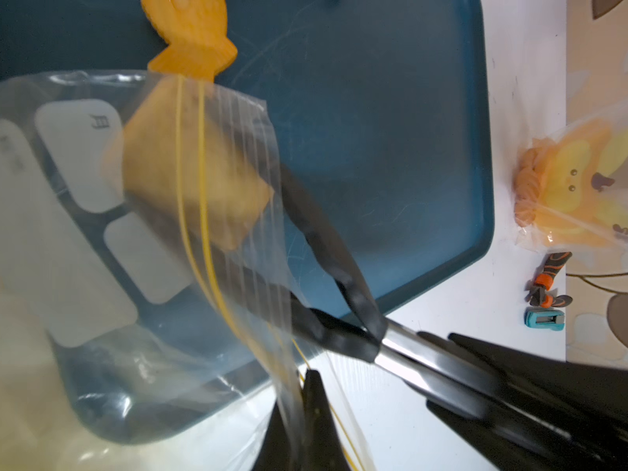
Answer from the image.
What's the distance to the spot at pixel [327, 410] from the camera position?
a) 1.6 cm
b) 7.5 cm
c) 2.7 cm
d) 4.5 cm
Answer: b
Which is further into the scene, the spot at pixel [115, 58] or the spot at pixel [314, 168]?
a) the spot at pixel [115, 58]
b) the spot at pixel [314, 168]
Answer: b
Please tell me the depth of the spot at pixel [596, 173] as seen from the camera.
a) 141.1 cm
b) 67.4 cm
c) 32.2 cm
d) 15.4 cm
Answer: c
how far away is the spot at pixel [278, 376] from the camera in this shot
a) 17.7 cm
b) 8.3 cm
Answer: b
